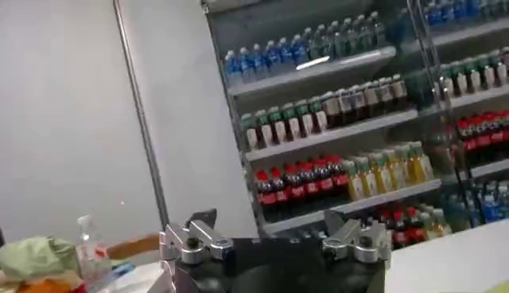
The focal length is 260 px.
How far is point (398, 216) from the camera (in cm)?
128.1
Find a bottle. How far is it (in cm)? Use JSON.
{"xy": [232, 64], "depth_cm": 133.6}
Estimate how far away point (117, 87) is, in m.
1.86
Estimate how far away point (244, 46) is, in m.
1.59
